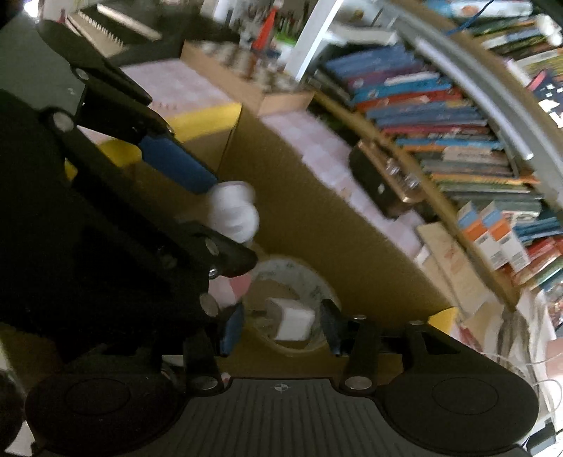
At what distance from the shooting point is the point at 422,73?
0.38 m

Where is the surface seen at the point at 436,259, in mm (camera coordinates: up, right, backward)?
(-28, 251, -378)

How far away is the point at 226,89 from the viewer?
1.333 ft

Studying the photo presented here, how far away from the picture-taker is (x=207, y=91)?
0.40m

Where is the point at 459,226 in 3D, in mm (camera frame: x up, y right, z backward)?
(31, 342, -425)

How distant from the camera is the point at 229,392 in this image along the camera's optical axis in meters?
0.05

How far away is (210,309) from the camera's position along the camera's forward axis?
0.08 meters

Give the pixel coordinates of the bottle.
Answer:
(233, 212)

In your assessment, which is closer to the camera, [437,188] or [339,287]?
[339,287]

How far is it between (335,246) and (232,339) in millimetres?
121

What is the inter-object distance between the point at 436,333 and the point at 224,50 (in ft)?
1.97

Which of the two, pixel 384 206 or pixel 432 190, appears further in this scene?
pixel 432 190

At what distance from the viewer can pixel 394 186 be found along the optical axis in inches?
13.98

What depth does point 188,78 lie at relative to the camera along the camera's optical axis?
0.40 meters

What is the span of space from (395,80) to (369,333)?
528 millimetres

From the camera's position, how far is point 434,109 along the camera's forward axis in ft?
1.32

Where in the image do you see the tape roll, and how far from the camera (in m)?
(310, 281), 0.218 m

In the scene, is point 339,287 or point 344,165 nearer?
point 339,287

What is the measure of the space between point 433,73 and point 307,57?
254 mm

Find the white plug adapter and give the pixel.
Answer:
(291, 322)
